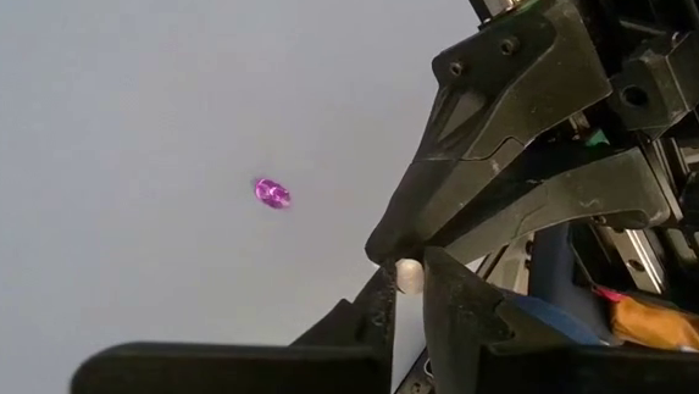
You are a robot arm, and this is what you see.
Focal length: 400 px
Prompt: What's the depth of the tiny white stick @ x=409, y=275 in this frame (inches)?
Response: ~4.0 inches

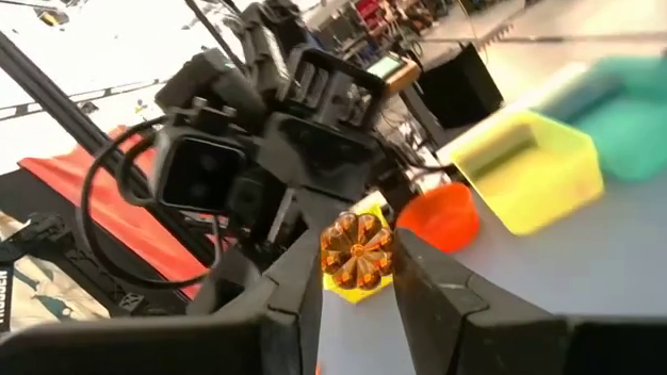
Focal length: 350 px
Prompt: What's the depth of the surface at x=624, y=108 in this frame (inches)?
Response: ~18.4 inches

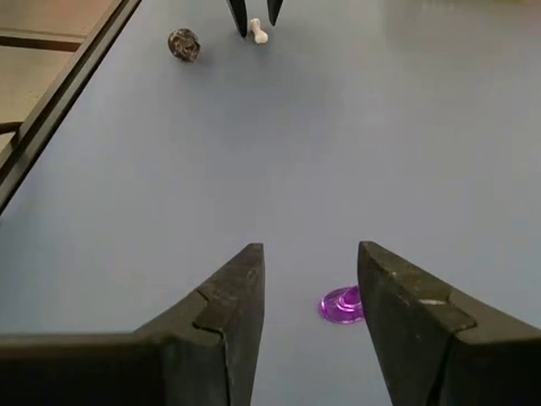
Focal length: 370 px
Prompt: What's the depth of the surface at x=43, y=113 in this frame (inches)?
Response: ~8.8 inches

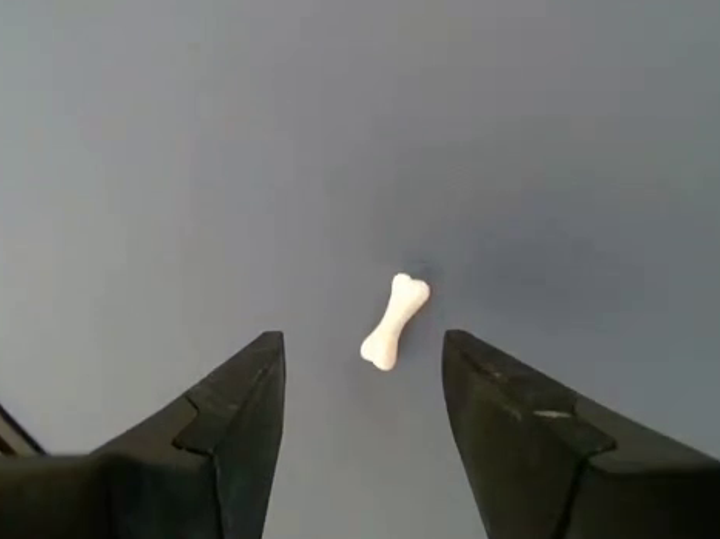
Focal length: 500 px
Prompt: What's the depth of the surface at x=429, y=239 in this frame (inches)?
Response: ~5.2 inches

